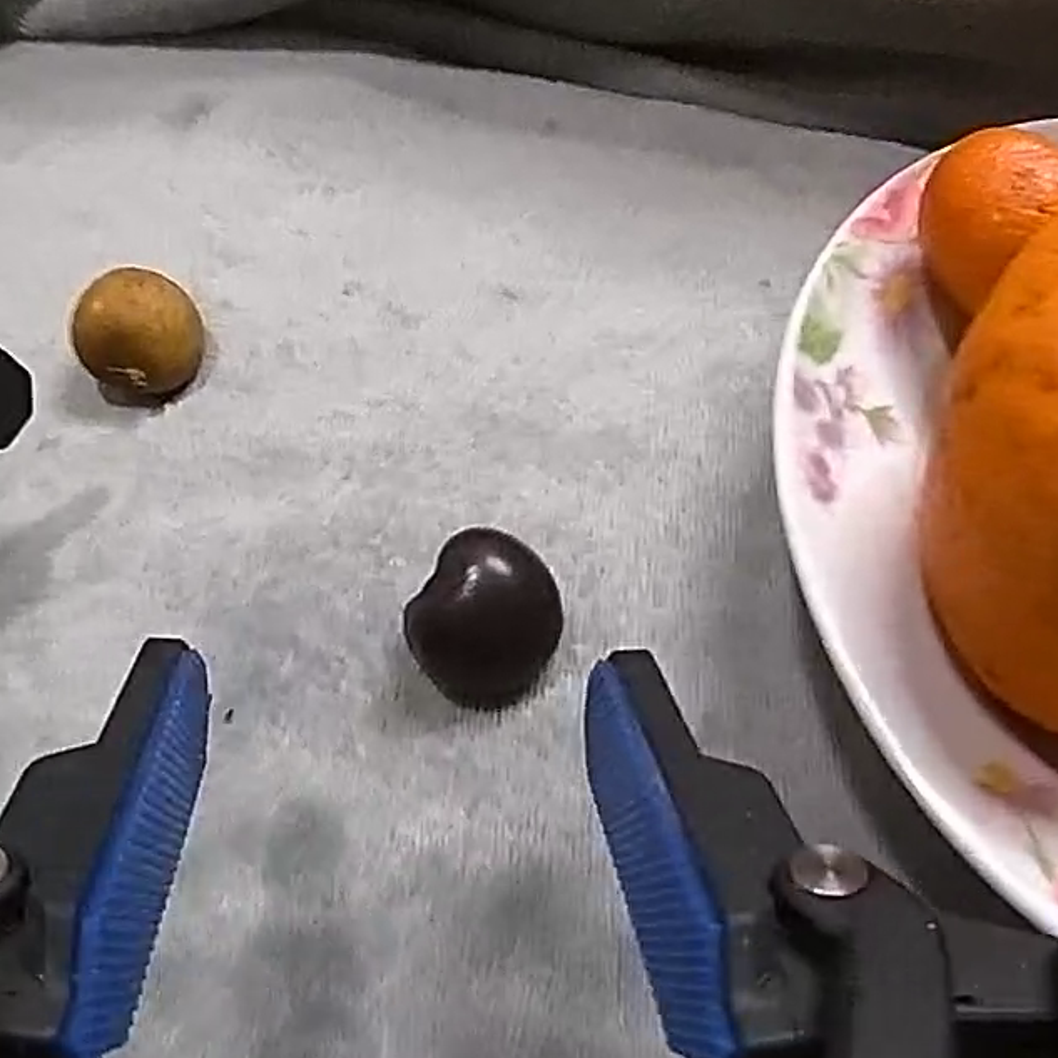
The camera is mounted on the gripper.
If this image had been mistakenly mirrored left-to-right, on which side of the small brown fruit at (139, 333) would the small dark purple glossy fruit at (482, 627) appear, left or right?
Left.
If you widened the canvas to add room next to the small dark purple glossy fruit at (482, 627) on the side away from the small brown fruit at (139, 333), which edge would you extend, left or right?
Right.
